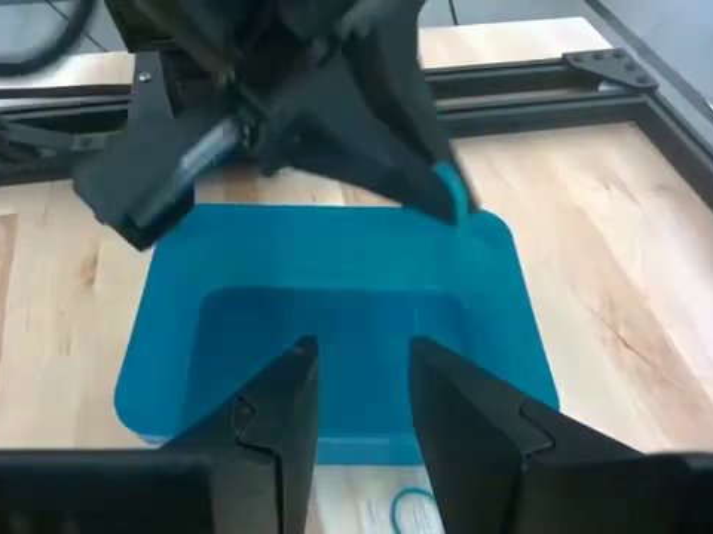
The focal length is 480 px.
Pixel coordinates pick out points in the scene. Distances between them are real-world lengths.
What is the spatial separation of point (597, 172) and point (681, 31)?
258.7 centimetres

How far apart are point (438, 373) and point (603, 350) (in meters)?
0.252

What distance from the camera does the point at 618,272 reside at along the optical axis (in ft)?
1.101

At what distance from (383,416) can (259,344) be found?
0.082 meters

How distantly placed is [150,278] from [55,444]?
0.347 feet

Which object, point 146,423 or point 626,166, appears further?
point 626,166

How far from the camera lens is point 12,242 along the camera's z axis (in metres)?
0.314

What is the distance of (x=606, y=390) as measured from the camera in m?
0.284

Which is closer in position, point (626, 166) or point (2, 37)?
point (626, 166)

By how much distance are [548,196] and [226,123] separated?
0.950ft

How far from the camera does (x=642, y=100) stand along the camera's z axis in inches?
16.87

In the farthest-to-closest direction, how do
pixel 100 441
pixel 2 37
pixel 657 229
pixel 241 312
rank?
pixel 2 37, pixel 657 229, pixel 241 312, pixel 100 441

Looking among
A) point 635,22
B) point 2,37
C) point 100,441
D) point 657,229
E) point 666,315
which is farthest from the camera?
point 635,22

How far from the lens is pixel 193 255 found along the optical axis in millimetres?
270

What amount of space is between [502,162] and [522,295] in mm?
191

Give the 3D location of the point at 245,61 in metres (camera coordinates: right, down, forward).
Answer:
(-0.035, -0.064, 0.147)

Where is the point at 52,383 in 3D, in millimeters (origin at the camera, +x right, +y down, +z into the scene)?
(-172, 66, 258)

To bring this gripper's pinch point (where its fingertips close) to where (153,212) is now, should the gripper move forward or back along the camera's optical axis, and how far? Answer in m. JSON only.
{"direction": "forward", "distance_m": 0.023}

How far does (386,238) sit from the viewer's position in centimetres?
27.5

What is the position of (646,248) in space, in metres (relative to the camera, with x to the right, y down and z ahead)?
(0.201, -0.013, 0.350)

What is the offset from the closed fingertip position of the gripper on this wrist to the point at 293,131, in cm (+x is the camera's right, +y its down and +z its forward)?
(-2.3, -6.4, 4.7)

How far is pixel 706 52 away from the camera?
2.265m

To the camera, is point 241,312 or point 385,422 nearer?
point 385,422

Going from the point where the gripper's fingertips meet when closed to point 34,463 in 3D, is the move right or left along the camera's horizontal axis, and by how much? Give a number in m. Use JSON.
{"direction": "left", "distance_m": 0.026}

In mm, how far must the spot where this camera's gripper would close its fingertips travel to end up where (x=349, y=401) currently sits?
164

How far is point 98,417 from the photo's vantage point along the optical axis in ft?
0.818

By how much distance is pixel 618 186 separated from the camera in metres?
0.387
